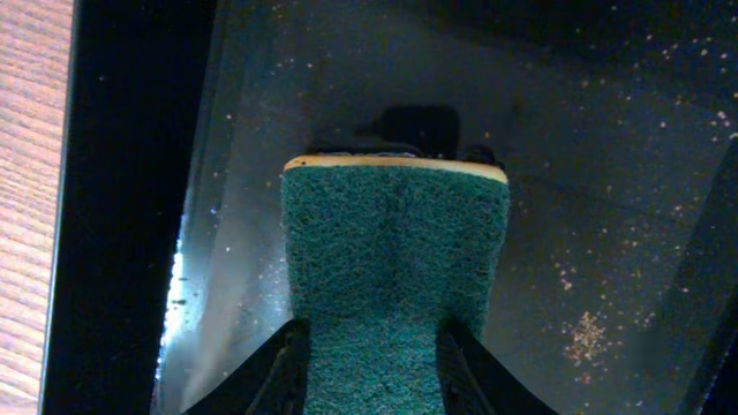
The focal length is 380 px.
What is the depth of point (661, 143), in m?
0.107
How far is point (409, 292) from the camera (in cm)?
9.1
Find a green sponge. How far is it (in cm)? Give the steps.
Location: (396, 226)
Edges: (291, 289), (489, 289)
Apparent span = 489 - 291 = 198 px
Real span ≈ 4.8 cm
Distance = focal length * real span / apparent span = 380 * 4.8 / 198 = 9.2 cm
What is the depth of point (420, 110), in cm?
11.0
